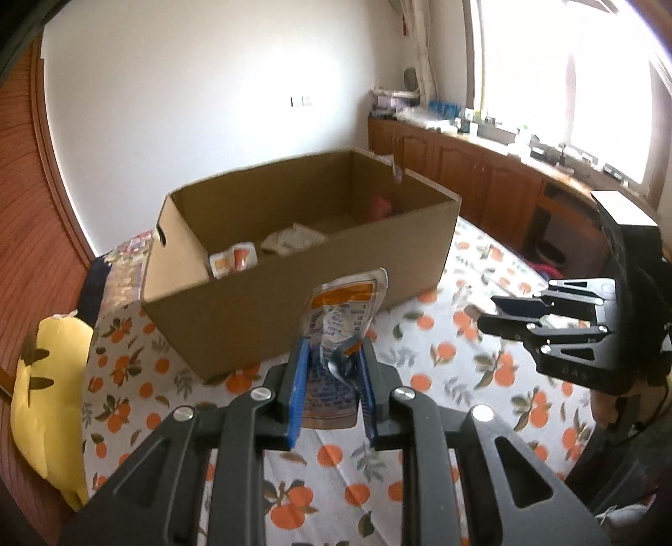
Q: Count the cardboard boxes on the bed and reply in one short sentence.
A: There is one cardboard box.
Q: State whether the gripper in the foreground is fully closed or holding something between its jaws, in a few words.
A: Partly open, holding a packet
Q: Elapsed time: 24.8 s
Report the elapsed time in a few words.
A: 24.8 s
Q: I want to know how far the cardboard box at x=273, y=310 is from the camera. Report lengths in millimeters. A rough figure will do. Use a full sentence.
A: The distance from the camera to the cardboard box at x=273, y=310 is 204 millimeters.
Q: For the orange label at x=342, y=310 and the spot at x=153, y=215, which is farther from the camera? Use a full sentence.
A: Of the orange label at x=342, y=310 and the spot at x=153, y=215, the one with the larger depth is the spot at x=153, y=215.
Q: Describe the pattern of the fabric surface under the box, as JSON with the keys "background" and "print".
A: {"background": "white", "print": "orange fruits and leaves"}
